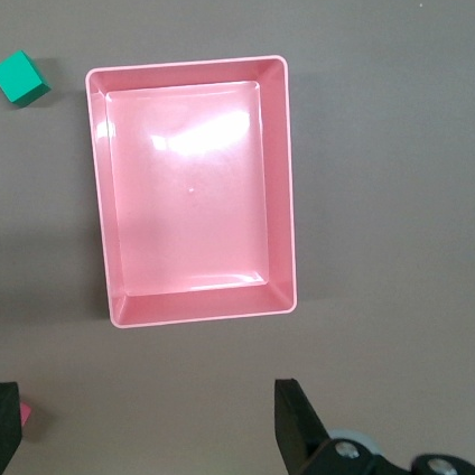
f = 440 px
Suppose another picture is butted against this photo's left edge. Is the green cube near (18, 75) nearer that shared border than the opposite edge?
Yes
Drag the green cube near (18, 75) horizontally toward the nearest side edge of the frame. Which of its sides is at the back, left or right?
Right
